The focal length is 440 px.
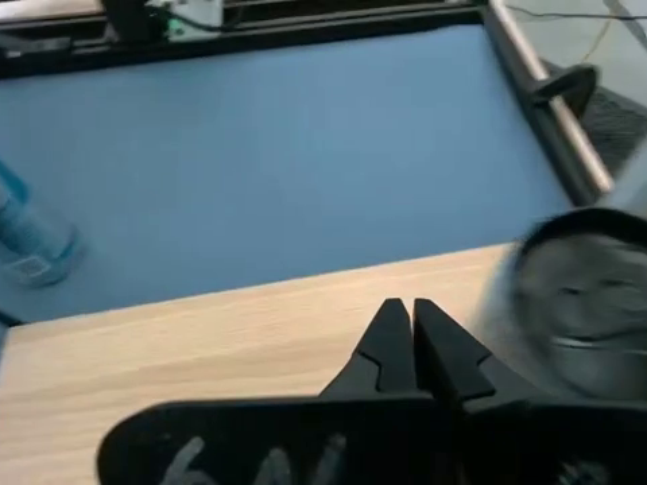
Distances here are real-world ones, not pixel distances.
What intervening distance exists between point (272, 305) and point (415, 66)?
30.4 centimetres

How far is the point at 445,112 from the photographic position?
1.333ft

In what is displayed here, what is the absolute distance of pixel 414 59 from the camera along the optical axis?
446mm

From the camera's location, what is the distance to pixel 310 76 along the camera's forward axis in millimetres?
444

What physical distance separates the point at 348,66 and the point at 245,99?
0.11 meters

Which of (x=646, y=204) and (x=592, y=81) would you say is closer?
(x=646, y=204)

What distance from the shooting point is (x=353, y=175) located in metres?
0.37

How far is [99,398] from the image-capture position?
9.93 inches

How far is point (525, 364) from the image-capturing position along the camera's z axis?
0.315ft

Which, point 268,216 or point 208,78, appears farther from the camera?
point 208,78

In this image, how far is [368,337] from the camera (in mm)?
81

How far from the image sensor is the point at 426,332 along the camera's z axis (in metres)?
0.08

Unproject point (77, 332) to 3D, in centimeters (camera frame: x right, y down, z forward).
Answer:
(-14.5, 5.3, 27.4)

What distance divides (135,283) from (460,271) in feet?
0.77

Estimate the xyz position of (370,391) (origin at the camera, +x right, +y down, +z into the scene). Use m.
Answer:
(0.007, 0.021, 0.061)

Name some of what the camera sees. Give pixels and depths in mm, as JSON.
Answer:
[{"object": "wooden shelf", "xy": [205, 352], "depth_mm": 260}]

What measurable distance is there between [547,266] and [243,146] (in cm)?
33.7

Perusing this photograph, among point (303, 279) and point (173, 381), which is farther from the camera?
point (303, 279)
